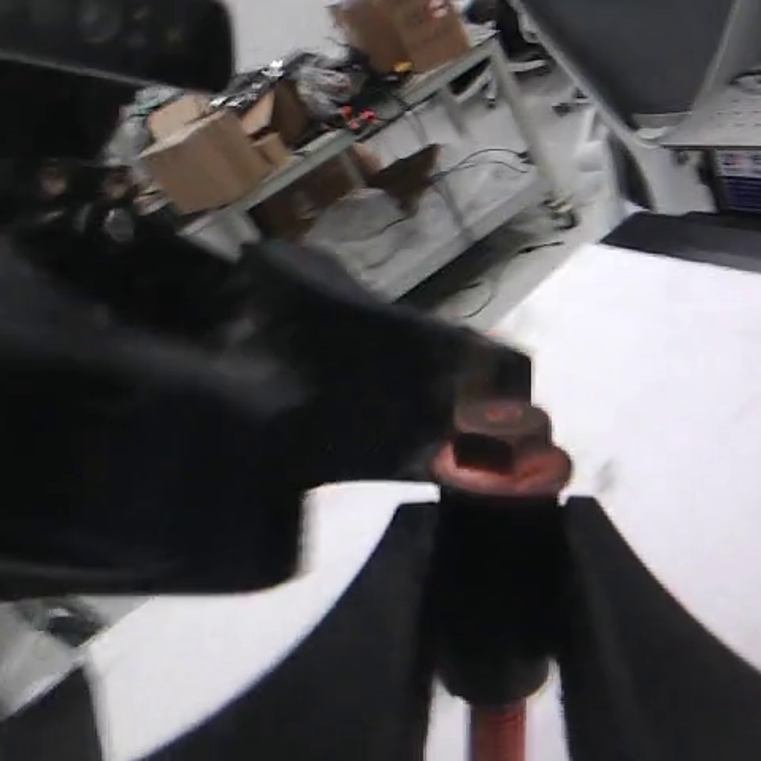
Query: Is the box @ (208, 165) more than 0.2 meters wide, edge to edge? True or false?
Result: True
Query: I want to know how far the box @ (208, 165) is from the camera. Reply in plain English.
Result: The box @ (208, 165) appears at a camera distance of 2.05 meters.
